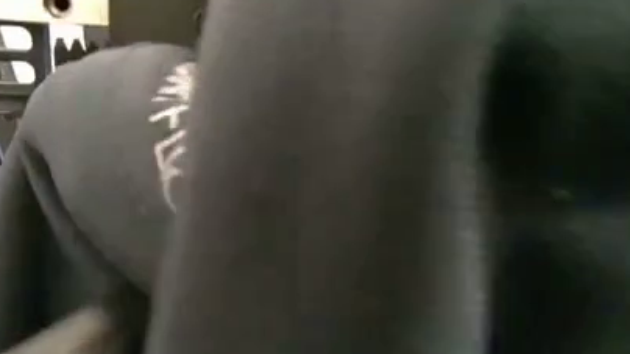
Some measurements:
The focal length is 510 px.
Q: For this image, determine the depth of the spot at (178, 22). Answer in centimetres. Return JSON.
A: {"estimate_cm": 10.9}
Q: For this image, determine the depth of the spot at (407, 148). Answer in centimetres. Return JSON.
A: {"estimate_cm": 5.3}
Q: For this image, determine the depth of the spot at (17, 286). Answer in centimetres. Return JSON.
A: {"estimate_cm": 7.5}
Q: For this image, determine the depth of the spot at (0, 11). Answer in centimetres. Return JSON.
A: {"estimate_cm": 11.4}
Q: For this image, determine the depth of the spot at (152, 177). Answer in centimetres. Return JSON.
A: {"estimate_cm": 7.0}
